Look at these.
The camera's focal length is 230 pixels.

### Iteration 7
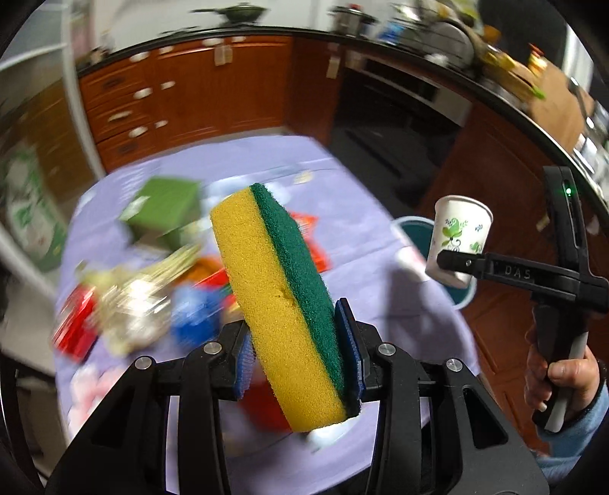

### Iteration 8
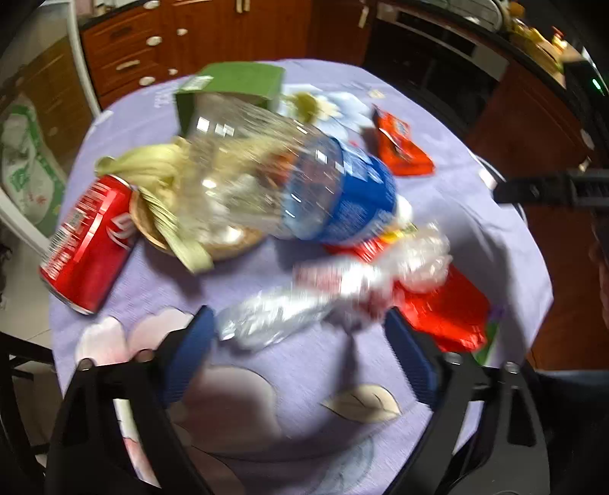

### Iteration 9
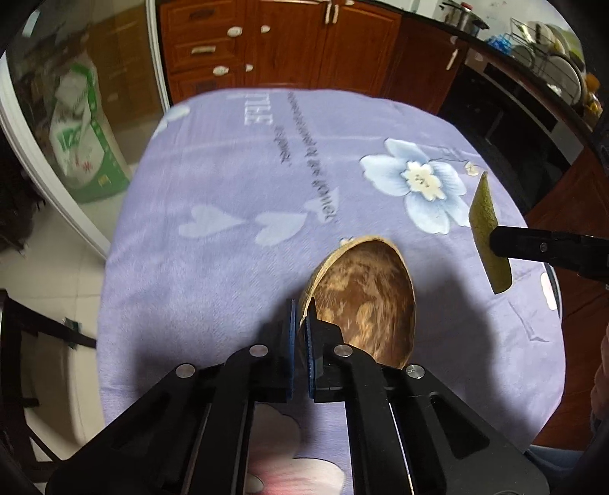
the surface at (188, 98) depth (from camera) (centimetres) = 100.5
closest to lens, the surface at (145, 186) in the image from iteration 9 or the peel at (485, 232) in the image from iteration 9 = peel at (485, 232) in the image from iteration 9
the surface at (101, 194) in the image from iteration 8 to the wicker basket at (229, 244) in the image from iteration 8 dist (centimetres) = 10.7
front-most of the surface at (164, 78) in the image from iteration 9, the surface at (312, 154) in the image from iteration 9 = surface at (312, 154) in the image from iteration 9
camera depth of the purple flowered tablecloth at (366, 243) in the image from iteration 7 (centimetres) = 35.2
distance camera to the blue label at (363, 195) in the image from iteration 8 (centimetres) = 11.7
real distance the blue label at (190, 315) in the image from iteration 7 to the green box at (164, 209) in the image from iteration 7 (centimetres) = 16.4
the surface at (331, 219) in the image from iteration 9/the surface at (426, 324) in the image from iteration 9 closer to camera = surface at (426, 324) in the image from iteration 9
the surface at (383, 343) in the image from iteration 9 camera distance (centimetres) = 14.3
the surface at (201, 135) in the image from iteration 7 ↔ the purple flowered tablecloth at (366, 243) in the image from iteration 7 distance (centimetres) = 134.9
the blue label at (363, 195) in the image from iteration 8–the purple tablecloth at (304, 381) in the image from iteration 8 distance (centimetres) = 11.6
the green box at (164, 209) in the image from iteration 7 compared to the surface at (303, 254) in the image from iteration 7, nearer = surface at (303, 254) in the image from iteration 7
